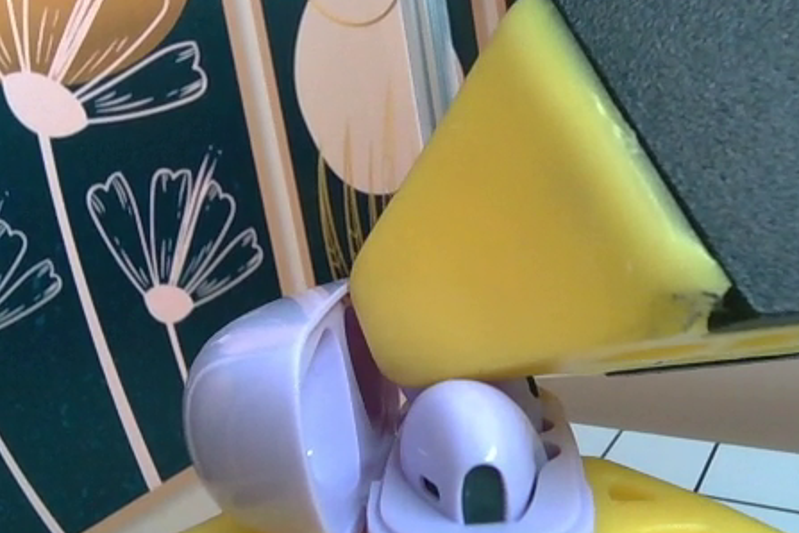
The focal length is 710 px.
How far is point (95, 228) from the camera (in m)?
0.51
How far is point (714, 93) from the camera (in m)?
0.06
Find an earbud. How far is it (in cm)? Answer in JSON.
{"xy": [472, 455], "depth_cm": 6.1}
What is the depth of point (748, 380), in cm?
74.6
